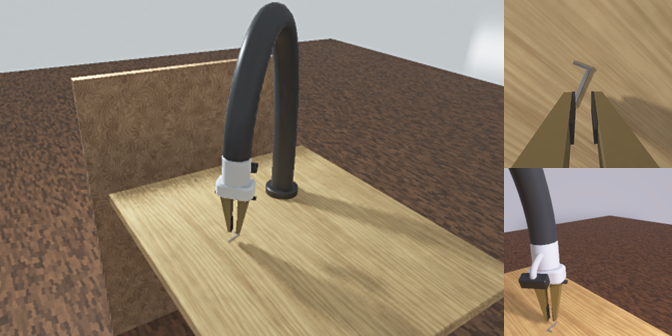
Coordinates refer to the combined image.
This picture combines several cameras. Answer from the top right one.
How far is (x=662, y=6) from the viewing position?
0.429 feet

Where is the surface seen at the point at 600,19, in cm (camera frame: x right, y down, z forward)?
(0.9, -4.6, 13.3)

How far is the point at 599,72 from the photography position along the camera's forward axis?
0.149 meters

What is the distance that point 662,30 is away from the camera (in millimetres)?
137

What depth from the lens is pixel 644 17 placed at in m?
0.133

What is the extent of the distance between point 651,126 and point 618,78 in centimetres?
5.7

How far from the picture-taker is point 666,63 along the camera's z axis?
0.481 ft

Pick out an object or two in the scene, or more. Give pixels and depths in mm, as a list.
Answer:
- hex key (584, 79): 147 mm

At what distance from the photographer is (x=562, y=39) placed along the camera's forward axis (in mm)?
138

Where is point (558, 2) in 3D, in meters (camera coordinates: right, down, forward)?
(-0.021, -0.057, 0.128)

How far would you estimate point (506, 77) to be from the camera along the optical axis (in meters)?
0.149

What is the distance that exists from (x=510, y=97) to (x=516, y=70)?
0.025 meters

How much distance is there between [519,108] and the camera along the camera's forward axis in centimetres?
16.0
